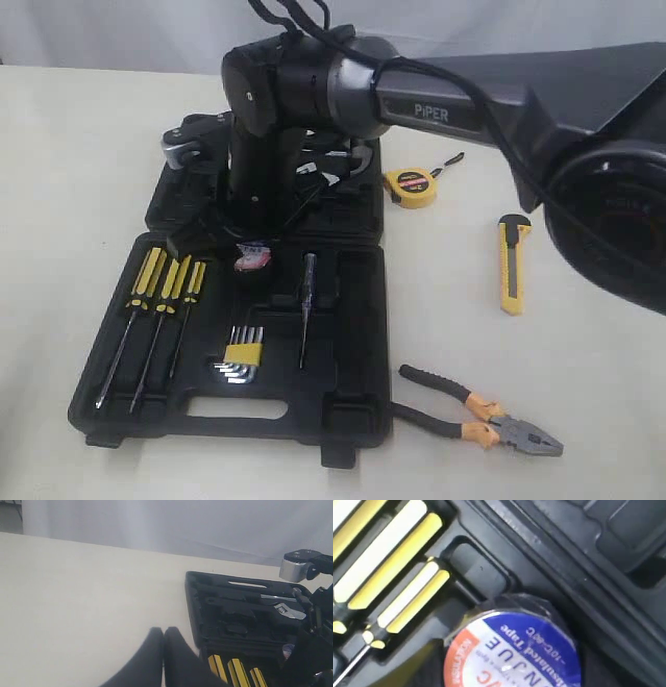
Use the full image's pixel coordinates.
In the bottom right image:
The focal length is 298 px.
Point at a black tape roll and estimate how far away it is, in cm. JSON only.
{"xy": [513, 675], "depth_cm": 10.8}
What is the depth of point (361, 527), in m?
0.135
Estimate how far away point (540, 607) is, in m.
0.109
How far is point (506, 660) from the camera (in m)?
0.107
